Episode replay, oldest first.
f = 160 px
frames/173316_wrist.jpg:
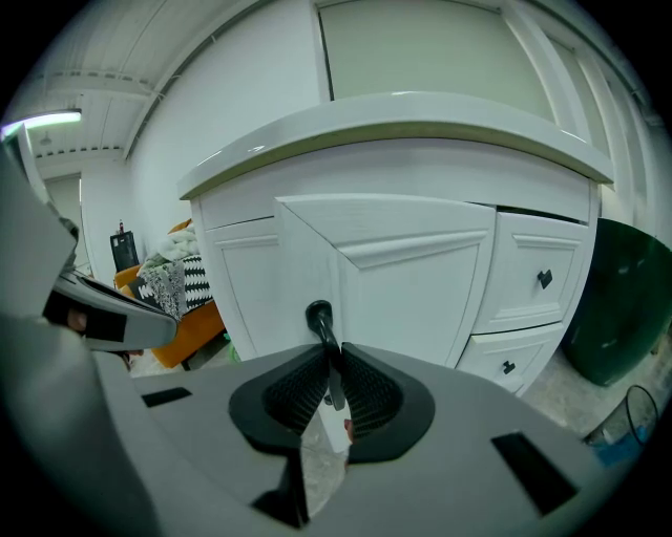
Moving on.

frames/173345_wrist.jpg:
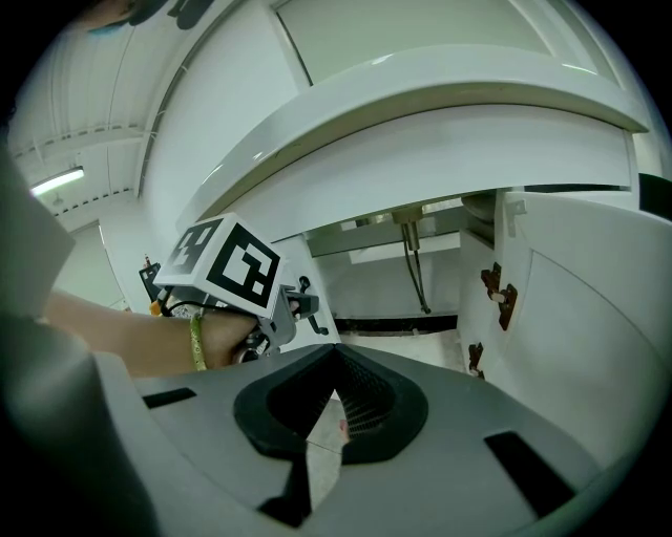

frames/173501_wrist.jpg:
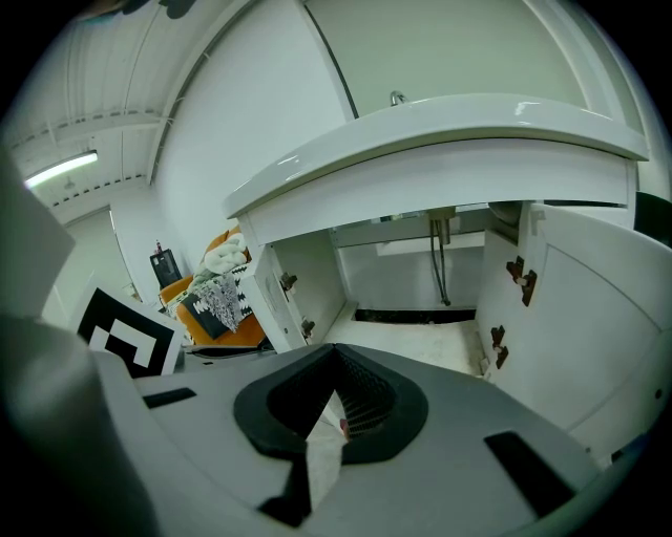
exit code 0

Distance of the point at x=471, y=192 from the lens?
That's 173 mm.
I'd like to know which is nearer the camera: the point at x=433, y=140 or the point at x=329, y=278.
The point at x=433, y=140 is nearer the lens.
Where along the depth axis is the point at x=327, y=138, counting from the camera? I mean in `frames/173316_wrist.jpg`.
That's 182 mm.
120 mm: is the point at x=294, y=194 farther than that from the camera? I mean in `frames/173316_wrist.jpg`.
Yes.
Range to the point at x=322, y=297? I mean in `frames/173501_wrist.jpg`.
646 mm.
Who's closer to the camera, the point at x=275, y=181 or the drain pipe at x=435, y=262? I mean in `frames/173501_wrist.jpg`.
The nearer one is the point at x=275, y=181.
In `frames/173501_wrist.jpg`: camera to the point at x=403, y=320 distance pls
That's 842 mm.
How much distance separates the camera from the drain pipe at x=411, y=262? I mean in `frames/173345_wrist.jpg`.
582 mm from the camera.
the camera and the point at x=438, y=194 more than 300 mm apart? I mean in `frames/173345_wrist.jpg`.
No.
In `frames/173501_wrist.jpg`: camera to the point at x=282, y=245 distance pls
Estimated at 452 mm.
